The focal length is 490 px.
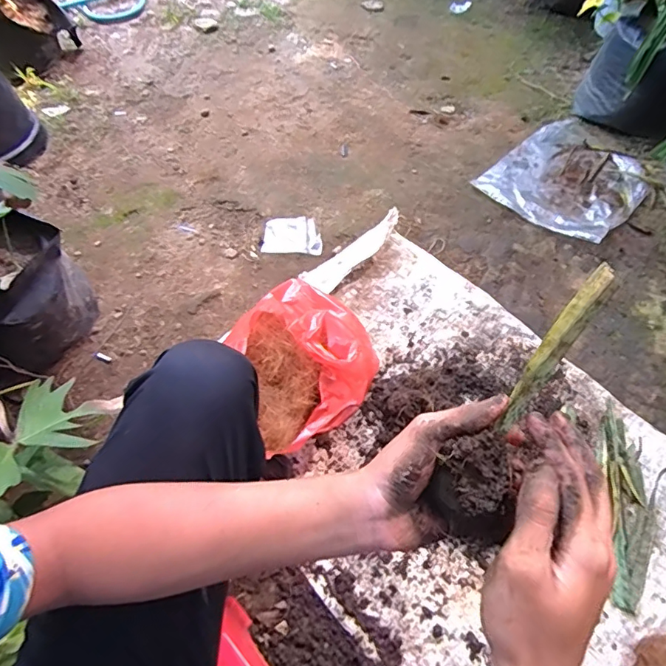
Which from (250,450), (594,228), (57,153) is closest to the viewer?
(250,450)

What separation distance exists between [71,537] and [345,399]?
519 mm

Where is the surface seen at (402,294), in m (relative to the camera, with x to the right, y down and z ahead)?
(0.151, -0.087, 1.086)

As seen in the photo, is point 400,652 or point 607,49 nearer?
point 400,652

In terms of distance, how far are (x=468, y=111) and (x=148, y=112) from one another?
37.07 inches

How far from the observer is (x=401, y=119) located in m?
1.41

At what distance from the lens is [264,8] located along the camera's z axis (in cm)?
166.7

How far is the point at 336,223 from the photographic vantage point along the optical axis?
1.18m

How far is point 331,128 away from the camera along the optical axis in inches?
53.75

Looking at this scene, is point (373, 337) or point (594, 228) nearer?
point (373, 337)

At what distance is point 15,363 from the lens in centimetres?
84.5

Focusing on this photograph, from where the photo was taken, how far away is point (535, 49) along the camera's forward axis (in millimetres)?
1564

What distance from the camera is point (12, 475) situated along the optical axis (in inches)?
22.79

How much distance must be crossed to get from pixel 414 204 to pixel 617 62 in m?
0.65

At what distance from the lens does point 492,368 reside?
38.58 inches

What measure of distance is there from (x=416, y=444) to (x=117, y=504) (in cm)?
22.2

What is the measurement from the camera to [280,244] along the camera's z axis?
1.14m

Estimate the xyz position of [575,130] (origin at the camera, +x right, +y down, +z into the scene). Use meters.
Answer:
(0.670, -0.564, 1.338)

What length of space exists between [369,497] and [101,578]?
194mm

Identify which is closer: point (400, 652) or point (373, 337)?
point (400, 652)

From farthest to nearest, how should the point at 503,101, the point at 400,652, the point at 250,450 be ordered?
the point at 503,101 > the point at 400,652 > the point at 250,450

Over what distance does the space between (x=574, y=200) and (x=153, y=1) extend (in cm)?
156.4

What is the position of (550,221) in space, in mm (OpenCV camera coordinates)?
(523, -273, 1182)
